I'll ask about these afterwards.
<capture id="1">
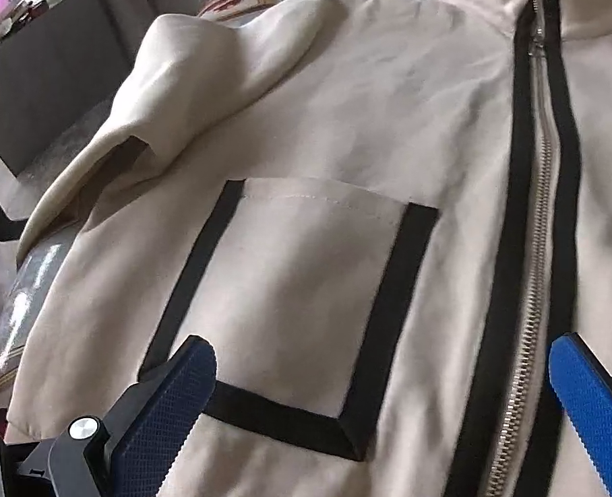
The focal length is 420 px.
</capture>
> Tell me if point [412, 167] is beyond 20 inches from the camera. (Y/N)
N
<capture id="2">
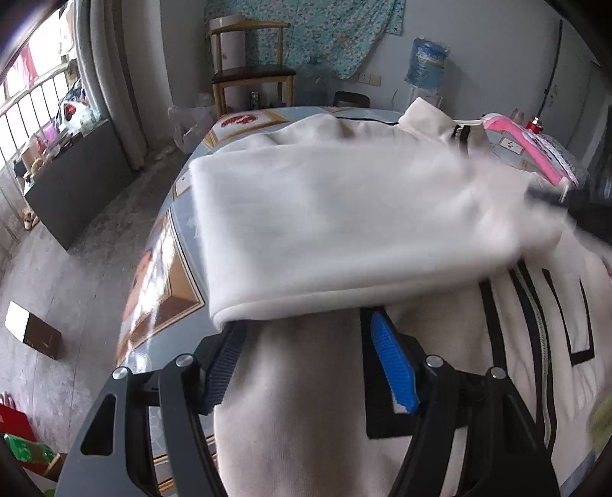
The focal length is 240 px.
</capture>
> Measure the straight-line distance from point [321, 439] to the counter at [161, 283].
About 5.8 inches.
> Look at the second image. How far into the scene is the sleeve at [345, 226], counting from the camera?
It's 5.4 inches away.
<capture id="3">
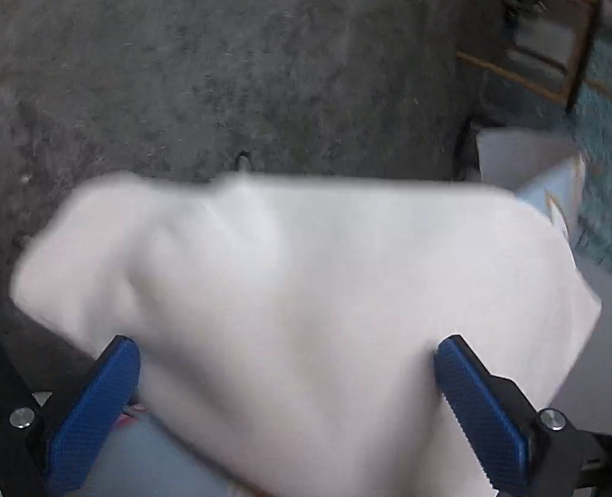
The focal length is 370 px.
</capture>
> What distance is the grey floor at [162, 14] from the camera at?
The camera is 13.6 inches from the grey floor at [162, 14].
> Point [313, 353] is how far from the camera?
Around 4.3 inches.
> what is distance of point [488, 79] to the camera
Around 51.8 inches.
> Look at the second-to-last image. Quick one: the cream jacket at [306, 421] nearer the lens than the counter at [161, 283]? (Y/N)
Y
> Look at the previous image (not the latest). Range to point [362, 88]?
The camera is 53.2 inches from point [362, 88].
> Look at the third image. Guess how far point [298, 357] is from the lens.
Looks like 4.2 inches.
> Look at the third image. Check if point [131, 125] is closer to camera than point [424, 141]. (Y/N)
Y
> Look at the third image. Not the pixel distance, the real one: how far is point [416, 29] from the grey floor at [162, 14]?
That's roughly 25.5 inches.
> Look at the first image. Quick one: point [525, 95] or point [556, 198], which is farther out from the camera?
Farther: point [525, 95]
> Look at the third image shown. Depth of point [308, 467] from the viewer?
Roughly 4.1 inches from the viewpoint.
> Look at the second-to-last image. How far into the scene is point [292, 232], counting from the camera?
5.1 inches from the camera.
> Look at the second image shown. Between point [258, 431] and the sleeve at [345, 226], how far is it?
The distance is about 4.8 inches.
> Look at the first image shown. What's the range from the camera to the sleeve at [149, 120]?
Around 8.4 inches.
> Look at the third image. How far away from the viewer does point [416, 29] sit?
It's roughly 29.6 inches from the lens.
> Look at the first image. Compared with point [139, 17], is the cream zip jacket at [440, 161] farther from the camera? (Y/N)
N
